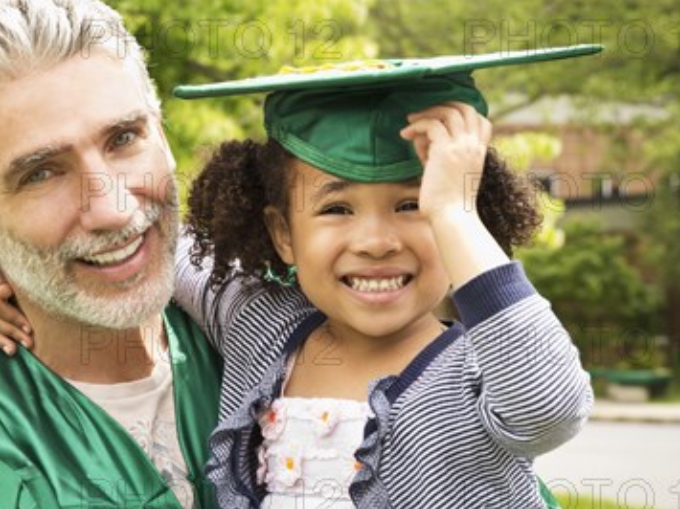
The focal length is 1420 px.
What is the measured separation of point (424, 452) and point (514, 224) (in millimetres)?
546

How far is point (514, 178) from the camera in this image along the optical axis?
8.81 ft

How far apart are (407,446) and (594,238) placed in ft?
85.3

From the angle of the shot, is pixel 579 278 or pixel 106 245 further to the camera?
pixel 579 278

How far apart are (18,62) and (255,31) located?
4914 mm

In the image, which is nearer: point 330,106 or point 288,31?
point 330,106

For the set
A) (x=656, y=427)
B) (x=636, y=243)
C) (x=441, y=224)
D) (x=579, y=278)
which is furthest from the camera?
(x=636, y=243)

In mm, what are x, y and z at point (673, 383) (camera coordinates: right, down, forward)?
(7063, 2743, 30556)

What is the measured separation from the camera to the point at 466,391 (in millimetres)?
2322

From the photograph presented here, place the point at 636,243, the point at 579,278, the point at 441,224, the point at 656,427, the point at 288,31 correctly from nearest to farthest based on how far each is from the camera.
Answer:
the point at 441,224 < the point at 288,31 < the point at 656,427 < the point at 579,278 < the point at 636,243

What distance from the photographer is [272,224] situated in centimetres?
266

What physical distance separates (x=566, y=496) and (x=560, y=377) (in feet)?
49.0

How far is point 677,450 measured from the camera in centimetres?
1837

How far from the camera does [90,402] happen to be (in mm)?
2477

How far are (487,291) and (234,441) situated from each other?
557 mm

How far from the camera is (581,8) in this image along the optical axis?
22.0 meters

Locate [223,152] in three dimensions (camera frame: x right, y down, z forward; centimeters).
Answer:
(-23, -21, 285)

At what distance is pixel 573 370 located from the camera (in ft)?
7.09

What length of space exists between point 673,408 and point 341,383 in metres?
22.6

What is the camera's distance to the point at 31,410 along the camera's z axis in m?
2.44

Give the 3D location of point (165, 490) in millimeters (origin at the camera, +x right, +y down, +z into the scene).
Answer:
(-302, 410, 2452)

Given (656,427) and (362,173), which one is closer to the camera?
(362,173)

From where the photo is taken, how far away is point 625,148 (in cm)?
2344
